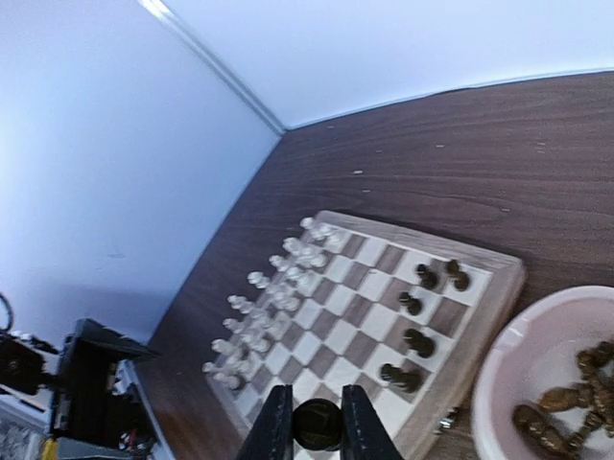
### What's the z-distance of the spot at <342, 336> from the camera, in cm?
30.3

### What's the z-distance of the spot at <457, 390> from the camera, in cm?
20.3

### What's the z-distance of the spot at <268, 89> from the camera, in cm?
76.9

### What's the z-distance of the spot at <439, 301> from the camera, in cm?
25.9

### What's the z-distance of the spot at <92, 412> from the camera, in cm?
20.9

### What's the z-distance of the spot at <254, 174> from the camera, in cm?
78.7

